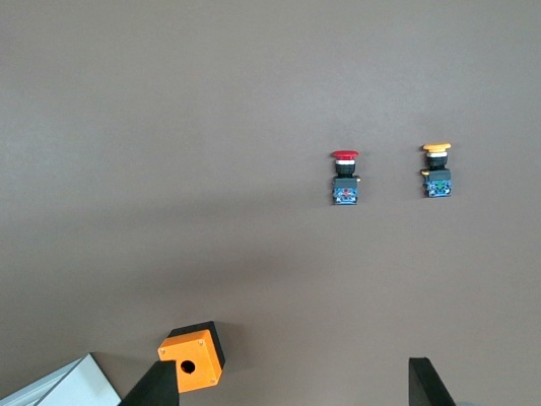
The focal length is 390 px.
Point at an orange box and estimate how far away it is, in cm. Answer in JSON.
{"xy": [193, 347], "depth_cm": 57.3}
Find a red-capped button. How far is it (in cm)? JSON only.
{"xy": [340, 154], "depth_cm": 56.3}
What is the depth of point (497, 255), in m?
0.622
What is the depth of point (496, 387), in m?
0.666
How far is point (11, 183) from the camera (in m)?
0.582
